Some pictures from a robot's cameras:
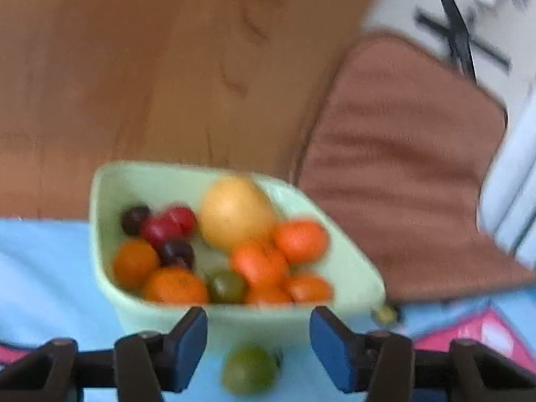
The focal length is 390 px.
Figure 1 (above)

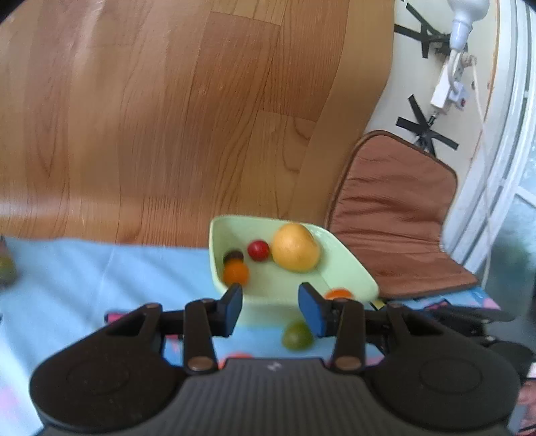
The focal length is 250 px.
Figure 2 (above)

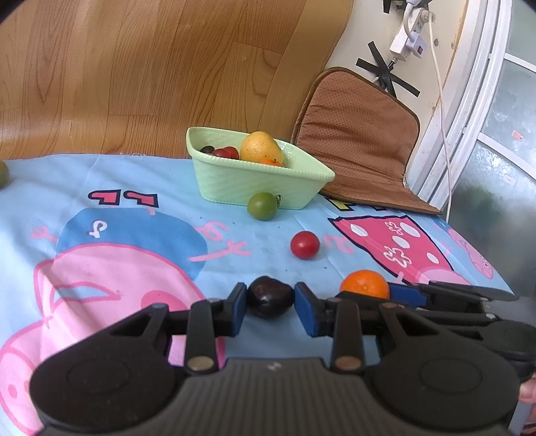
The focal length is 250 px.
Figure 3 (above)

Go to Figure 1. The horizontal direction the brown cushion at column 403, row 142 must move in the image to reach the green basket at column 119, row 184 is left.
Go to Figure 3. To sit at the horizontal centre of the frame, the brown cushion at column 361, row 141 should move left.
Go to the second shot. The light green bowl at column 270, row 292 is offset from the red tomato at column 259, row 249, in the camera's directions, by 0.01 m right, 0.05 m down and 0.03 m back.
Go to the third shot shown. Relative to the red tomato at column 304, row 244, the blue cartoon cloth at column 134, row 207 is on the left in the image.
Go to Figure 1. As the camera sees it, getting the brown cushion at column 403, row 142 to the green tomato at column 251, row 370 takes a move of 0.17 m left, 0.17 m down and 0.24 m back.
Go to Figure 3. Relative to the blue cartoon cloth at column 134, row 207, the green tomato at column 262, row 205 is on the right in the image.
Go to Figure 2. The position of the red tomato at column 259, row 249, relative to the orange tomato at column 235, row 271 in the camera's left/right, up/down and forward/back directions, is 0.02 m right, 0.02 m up and 0.06 m forward.
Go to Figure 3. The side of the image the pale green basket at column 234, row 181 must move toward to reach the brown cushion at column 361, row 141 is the right.
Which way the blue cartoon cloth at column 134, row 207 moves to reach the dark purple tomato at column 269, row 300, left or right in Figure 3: right.
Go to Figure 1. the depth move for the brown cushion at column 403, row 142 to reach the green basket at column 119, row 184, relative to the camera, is closer
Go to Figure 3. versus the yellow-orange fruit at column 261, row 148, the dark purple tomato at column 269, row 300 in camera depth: closer
